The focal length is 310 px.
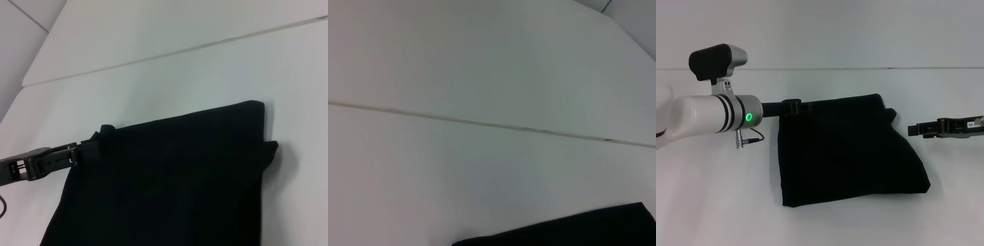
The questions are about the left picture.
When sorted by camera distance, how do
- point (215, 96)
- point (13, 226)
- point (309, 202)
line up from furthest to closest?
point (13, 226) → point (215, 96) → point (309, 202)

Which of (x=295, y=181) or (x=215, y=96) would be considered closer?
(x=295, y=181)

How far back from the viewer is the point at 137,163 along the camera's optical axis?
1.214 ft

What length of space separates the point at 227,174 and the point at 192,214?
0.048 metres

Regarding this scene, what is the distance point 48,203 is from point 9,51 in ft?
1.750

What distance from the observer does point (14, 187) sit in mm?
543

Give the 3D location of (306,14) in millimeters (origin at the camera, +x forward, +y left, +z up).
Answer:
(338, -150, 118)

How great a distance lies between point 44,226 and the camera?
1.426 feet

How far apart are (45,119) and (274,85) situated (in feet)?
1.489

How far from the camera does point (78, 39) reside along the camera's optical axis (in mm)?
713

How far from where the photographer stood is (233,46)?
0.384 meters

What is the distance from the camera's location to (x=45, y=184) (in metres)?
0.487

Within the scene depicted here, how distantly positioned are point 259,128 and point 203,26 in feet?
0.690

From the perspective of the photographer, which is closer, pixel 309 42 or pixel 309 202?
pixel 309 202

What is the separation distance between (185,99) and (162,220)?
6.05 inches

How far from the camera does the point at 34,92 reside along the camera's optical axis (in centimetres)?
71.7

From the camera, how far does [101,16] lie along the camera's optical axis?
0.699m

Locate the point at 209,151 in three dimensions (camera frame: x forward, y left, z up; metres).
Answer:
(0.314, -0.043, -0.028)

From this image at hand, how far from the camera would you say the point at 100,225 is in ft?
1.142

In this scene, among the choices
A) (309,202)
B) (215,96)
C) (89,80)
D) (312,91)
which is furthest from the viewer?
(89,80)

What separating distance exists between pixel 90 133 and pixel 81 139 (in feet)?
0.057

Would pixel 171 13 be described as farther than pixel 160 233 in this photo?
Yes

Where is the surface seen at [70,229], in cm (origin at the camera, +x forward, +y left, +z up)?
(37.5, 11.6, -12.7)
